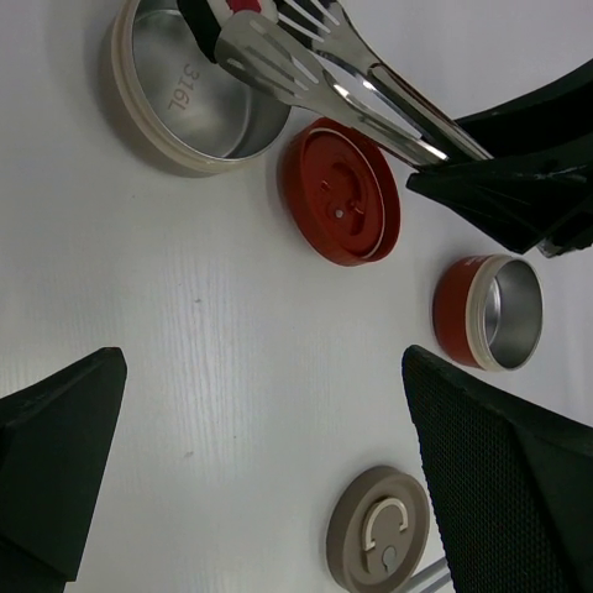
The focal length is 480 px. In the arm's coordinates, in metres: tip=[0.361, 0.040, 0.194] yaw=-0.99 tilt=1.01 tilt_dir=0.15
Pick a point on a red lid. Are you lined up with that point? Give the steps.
Red lid: at (339, 182)
Where the gripper would land, going straight down: (105, 330)
Error right in the image ≈ 0.177 m
Error up in the image ≈ 0.111 m
Image right, in the arm's axes = (cos(yaw), sin(yaw)) = (cos(-0.99), sin(-0.99)) = (0.549, -0.836)
Image up, in the arm's axes = (-sin(yaw), cos(yaw)) = (0.836, 0.549)
Move = error right × image right + error up × image up = 0.177 × (0.549, -0.836) + 0.111 × (0.836, 0.549) = (0.190, -0.087) m
Target = tip + move = (0.361, 0.040) + (0.190, -0.087) = (0.551, -0.047) m
Distance to move = √(0.190² + (-0.087)²) = 0.209 m
Lined up (within 0.02 m)? 0.209 ≥ 0.02, so no
